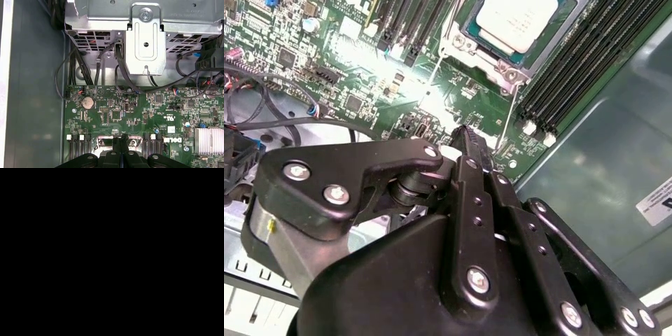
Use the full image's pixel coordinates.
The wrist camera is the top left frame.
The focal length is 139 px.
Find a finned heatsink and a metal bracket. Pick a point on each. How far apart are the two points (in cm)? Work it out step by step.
Finned heatsink: pixel (208, 140), depth ≈ 23.5 cm
Metal bracket: pixel (145, 39), depth ≈ 16.5 cm
Gap across the image ≈ 19.5 cm
Depth gap = 23.5 - 16.5 = 7.0 cm
Straight-line distance = √(gap across the image² + depth gap²) = √(19.5² + 7.0²) = 20.7 cm
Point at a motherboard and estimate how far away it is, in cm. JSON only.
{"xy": [147, 112], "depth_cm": 24.3}
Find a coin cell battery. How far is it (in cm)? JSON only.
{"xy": [88, 102], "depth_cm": 23.5}
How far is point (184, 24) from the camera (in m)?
0.169
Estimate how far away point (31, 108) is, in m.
0.142
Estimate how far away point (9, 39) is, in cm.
10.6
